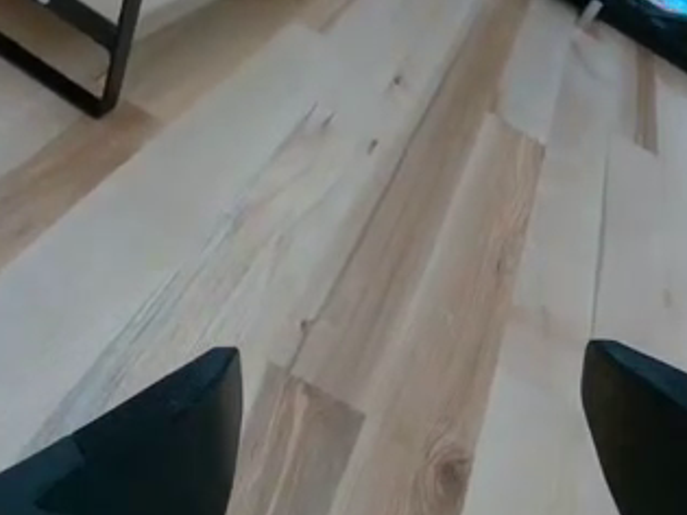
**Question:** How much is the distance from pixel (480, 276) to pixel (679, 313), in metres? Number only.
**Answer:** 0.134

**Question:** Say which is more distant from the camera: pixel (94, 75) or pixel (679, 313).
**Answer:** pixel (679, 313)

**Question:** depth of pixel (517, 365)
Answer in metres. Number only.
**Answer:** 0.307

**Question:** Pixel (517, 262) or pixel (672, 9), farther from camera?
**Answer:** pixel (672, 9)

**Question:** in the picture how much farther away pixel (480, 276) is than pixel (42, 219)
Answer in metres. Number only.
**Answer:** 0.085

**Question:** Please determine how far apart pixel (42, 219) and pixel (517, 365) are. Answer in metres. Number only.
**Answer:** 0.201

